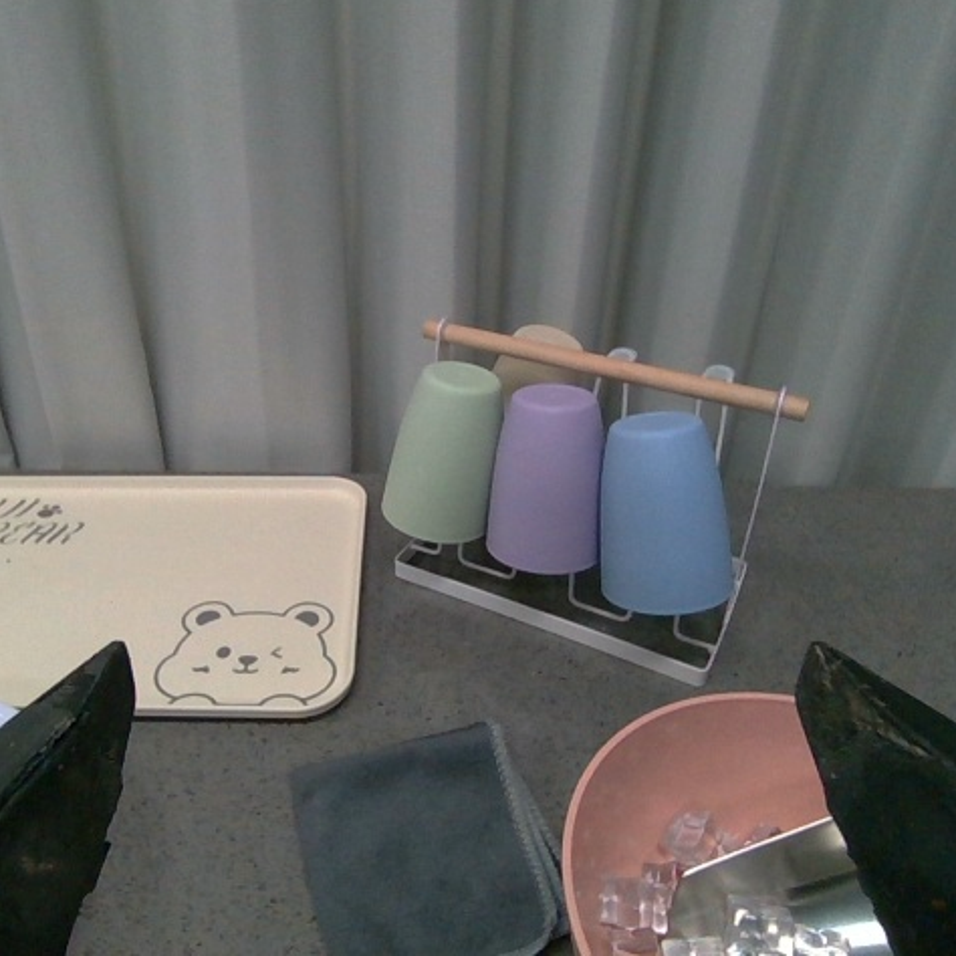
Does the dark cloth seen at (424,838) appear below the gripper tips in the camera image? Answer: yes
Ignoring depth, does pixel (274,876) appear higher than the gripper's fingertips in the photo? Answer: no
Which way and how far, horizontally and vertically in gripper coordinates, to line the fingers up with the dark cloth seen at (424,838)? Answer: right: 12 mm, then down: 291 mm
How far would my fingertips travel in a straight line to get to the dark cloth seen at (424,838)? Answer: 346 mm
